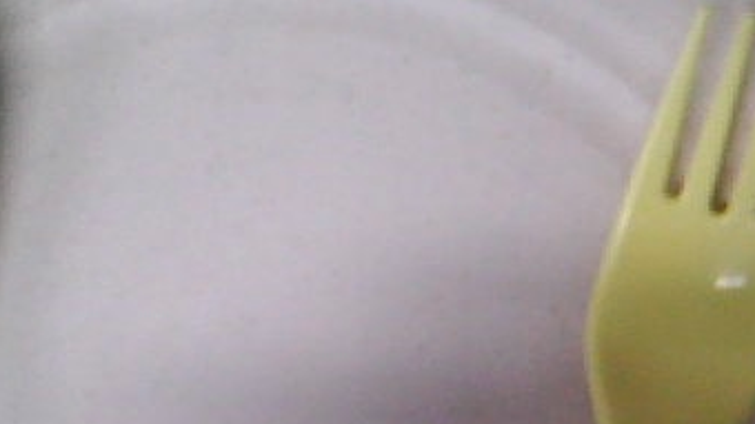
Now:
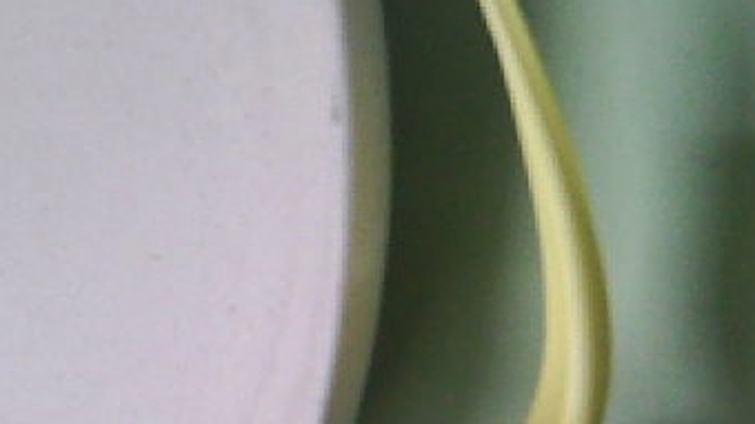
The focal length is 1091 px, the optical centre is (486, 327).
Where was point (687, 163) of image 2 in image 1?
out of view
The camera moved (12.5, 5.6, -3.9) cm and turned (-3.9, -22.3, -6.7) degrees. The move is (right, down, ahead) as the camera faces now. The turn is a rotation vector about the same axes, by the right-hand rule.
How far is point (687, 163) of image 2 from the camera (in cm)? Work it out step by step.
In image 1: out of view, so can't triangulate
Estimated depth ~ 13.3 cm
